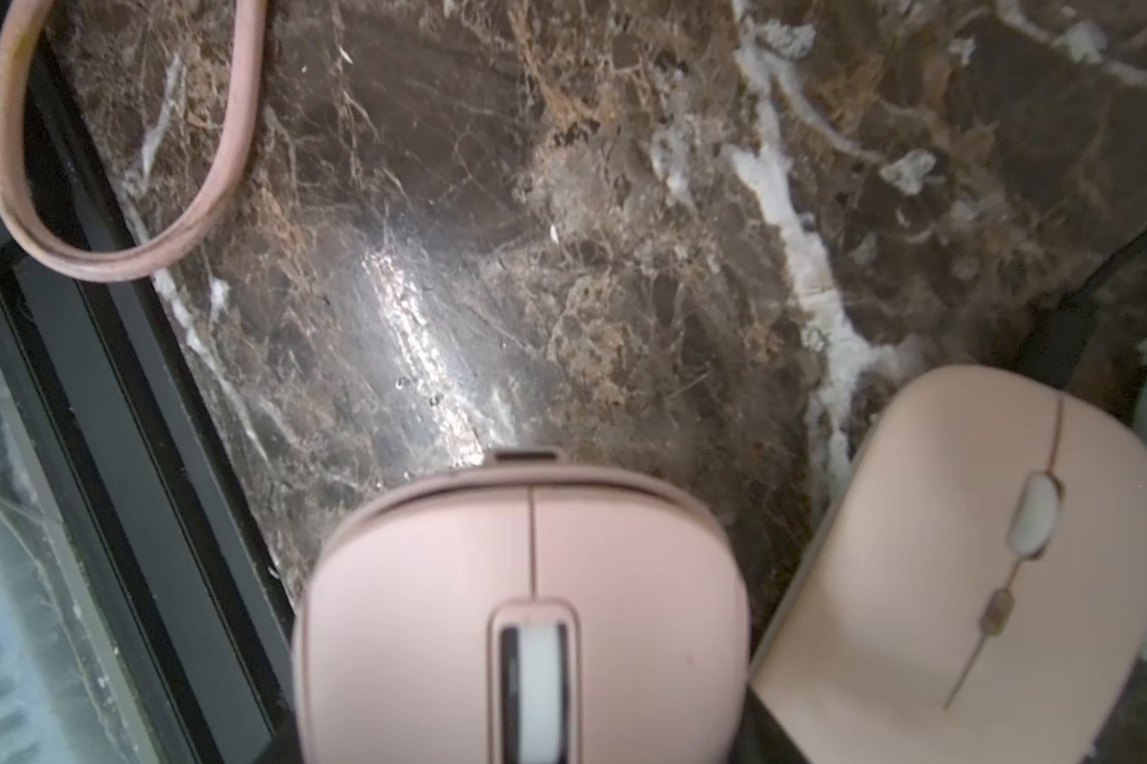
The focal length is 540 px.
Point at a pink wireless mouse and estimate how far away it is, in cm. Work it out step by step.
Position in the image: (522, 635)
Edge pixels: (294, 658), (747, 658)
Apparent span = 747 − 294 = 453 px
Real span ≈ 6.0 cm
Distance = focal length × real span / apparent span = 540 × 6.0 / 453 = 7.2 cm
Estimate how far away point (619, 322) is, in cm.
13.6
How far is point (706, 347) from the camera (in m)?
0.132
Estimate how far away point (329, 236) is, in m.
0.150
